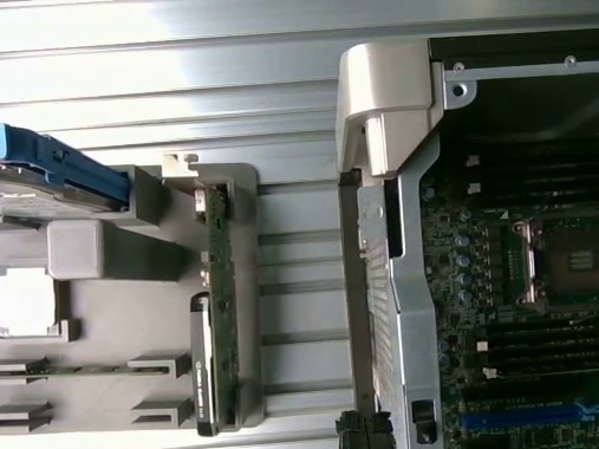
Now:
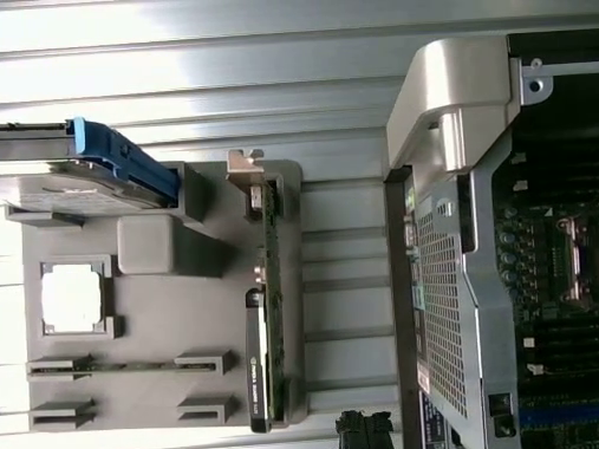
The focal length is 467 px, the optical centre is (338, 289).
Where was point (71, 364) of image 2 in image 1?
[24, 367]
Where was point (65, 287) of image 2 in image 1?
[20, 290]
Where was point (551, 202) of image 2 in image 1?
[506, 205]
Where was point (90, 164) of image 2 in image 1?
[18, 170]
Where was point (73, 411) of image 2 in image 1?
[27, 415]
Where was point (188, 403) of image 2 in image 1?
[143, 406]
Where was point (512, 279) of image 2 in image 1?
[467, 282]
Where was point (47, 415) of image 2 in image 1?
[1, 418]
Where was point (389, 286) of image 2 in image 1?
[344, 289]
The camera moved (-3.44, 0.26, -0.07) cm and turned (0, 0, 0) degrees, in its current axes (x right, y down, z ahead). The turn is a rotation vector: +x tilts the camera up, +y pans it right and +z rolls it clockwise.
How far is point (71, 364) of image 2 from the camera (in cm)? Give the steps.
Same point in image 1: (24, 367)
Lens distortion: small
Without the rotation = (24, 367) rotated by (0, 0, 0) degrees = (24, 367)
Shift in x = 24 - 71 = -47 px
Pixels from centre = 24 - 338 = -314 px
Depth = (focal length · move right - pixels from centre · move ahead) / shift = (467 · (-3.44) - (-314) · (-0.07)) / (-47) = (-1606.48 - 21.98) / (-47) = -1628.46 / (-47) = 34.6 cm
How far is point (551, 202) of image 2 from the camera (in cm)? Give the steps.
Same point in image 1: (506, 205)
Lens distortion: small
Without the rotation = (506, 205) rotated by (0, 0, 0) degrees = (506, 205)
Shift in x = 506 - 551 = -45 px
Pixels from centre = 506 - 338 = 168 px
Depth = (focal length · move right - pixels from centre · move ahead) / shift = (467 · (-3.44) - 168 · (-0.07)) / (-45) = (-1606.48 - (-11.76)) / (-45) = -1594.72 / (-45) = 35.4 cm
